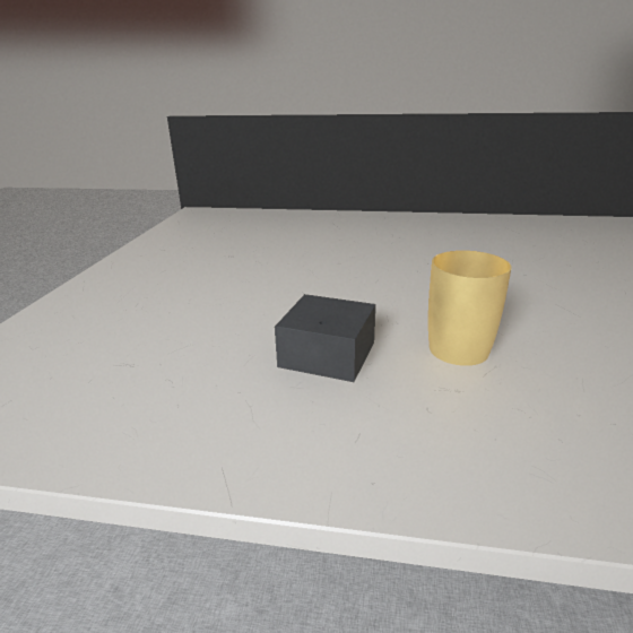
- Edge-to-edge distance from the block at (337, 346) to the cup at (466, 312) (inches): 2.5
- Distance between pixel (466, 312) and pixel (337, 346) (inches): 5.8
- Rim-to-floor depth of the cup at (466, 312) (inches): 4.2
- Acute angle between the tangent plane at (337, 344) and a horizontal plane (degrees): 90
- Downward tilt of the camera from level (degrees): 28
